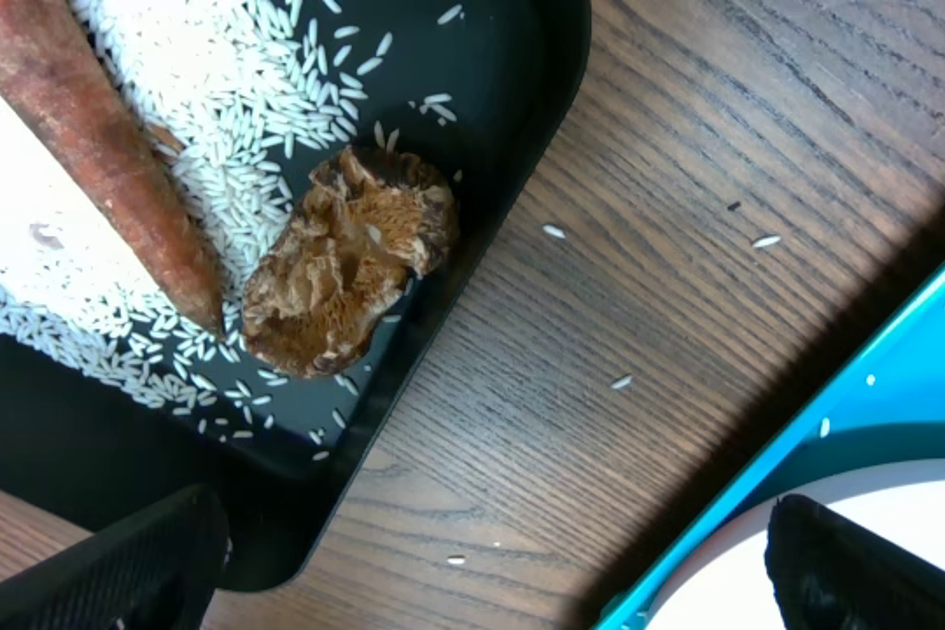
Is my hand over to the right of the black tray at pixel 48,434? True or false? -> True
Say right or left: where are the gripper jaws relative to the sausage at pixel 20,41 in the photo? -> Right
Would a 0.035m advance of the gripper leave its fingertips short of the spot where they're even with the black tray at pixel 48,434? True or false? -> True
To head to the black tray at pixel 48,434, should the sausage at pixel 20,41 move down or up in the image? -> Down
